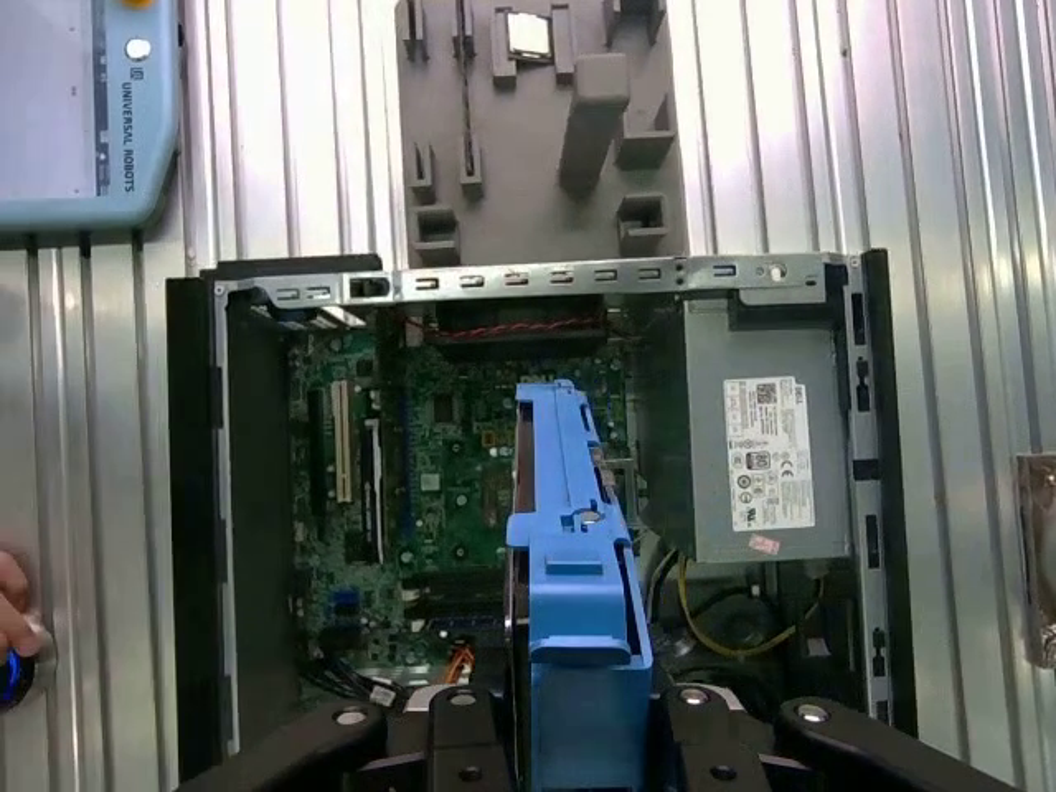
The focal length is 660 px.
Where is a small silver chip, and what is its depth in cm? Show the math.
Location: (525, 28)
Edge pixels: (509, 36), (550, 36)
Span in the image = 550 - 509 = 41 px
Physical span ~ 3.2 cm
Distance from the camera = focal length * physical span / span in the image = 660 * 3.2 / 41 = 51.5 cm
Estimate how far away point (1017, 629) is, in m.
0.49
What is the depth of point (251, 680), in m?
0.34
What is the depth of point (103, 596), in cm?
48.5
